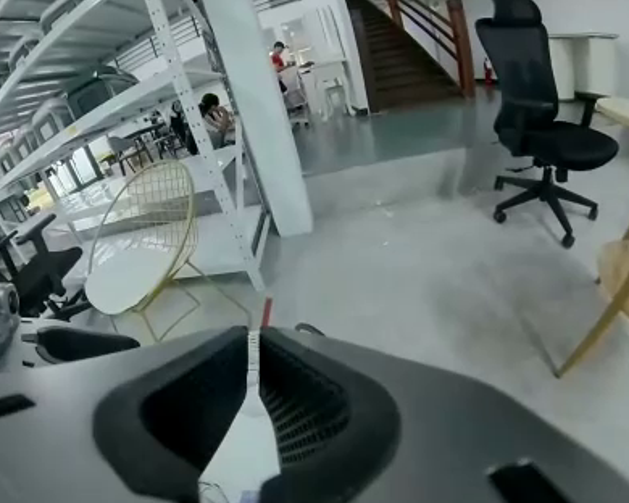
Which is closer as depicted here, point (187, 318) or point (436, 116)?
point (187, 318)

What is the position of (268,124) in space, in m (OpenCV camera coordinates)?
(-0.214, -0.638, 1.101)

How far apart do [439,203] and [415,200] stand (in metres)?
0.153

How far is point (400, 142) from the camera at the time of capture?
165.2cm

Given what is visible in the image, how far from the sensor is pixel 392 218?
1.448 m

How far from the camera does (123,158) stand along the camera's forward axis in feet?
8.814

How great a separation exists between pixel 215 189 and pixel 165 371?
87.5 centimetres

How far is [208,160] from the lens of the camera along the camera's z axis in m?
0.767

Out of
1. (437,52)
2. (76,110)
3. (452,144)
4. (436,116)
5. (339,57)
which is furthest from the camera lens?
(437,52)

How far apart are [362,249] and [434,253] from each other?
0.354 meters

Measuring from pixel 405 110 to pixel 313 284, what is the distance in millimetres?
2463

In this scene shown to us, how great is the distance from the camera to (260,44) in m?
0.860

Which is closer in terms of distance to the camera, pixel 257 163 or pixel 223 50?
pixel 223 50

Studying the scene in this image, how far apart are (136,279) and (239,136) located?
0.893m

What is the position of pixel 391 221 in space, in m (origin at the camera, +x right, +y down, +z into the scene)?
(0.451, -0.166, 1.430)

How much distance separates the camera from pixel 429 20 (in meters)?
2.589

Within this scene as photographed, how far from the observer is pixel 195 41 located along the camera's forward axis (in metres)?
4.353

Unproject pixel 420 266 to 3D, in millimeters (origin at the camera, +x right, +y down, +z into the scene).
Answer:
(479, 76, 1112)

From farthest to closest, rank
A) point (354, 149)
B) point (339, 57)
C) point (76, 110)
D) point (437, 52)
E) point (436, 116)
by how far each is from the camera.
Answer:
point (437, 52)
point (339, 57)
point (436, 116)
point (354, 149)
point (76, 110)

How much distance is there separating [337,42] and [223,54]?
2539mm

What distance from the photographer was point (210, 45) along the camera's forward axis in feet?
2.868

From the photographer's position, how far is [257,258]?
1180 millimetres

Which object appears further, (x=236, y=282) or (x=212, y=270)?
(x=236, y=282)
